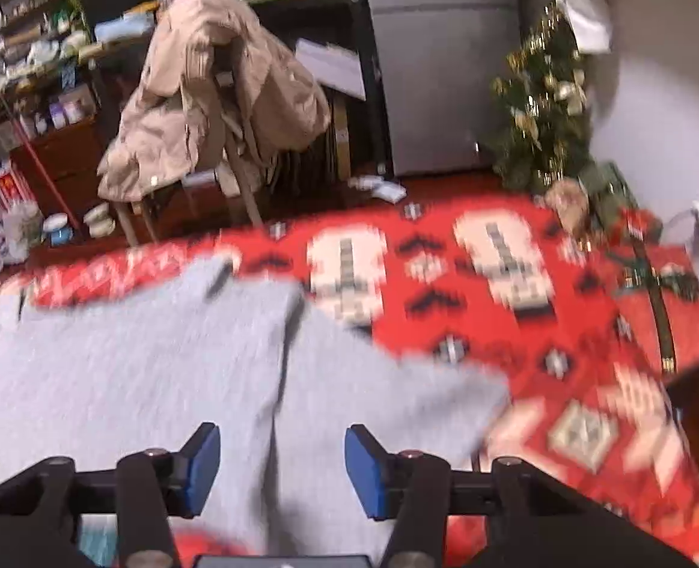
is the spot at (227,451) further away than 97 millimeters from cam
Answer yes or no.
Yes

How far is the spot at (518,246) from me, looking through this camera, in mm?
Approx. 341 millimeters

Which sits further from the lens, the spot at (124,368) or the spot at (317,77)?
The spot at (317,77)

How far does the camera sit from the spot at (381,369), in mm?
Approx. 254 millimeters

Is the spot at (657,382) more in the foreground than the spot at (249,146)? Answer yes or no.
Yes

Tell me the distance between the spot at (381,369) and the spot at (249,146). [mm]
Approx. 916 millimeters

